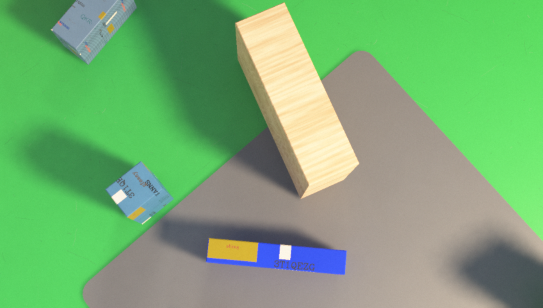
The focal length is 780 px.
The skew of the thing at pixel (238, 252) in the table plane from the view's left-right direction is 5°.
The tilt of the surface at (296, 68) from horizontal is 0°.
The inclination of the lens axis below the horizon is 81°.
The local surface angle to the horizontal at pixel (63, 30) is 0°.
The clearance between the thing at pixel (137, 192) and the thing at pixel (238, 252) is 6cm.
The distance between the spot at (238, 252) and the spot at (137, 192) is 12cm.
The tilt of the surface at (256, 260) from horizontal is 0°.
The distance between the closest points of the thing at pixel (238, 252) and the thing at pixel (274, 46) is 5cm.
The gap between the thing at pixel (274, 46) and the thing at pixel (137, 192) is 12cm.
